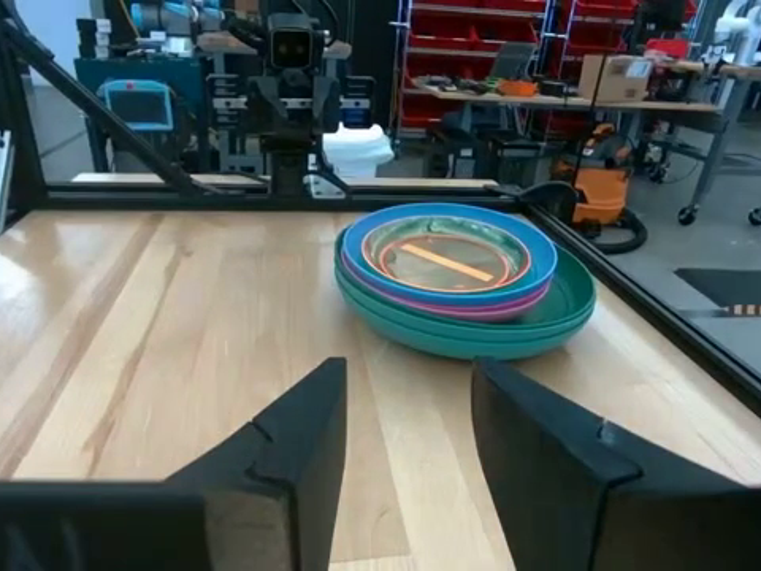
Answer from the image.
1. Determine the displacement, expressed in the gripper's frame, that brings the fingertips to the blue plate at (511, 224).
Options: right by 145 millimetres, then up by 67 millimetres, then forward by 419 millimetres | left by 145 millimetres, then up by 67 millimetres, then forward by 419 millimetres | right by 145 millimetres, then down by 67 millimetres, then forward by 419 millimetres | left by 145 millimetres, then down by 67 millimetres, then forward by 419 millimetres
right by 145 millimetres, then down by 67 millimetres, then forward by 419 millimetres
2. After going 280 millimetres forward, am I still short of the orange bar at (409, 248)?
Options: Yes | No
Yes
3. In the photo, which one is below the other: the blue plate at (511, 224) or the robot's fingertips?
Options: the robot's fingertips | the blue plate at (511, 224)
the robot's fingertips
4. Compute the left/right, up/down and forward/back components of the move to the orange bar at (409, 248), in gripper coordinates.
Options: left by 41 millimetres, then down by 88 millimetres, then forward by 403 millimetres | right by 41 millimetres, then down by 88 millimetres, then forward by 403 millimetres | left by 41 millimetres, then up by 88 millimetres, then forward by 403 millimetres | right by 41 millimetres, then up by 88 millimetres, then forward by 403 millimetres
right by 41 millimetres, then down by 88 millimetres, then forward by 403 millimetres
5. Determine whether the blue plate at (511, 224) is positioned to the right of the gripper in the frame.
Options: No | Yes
Yes
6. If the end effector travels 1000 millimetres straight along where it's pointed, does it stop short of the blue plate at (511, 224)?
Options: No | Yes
No
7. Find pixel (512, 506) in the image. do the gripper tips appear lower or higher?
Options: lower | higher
higher
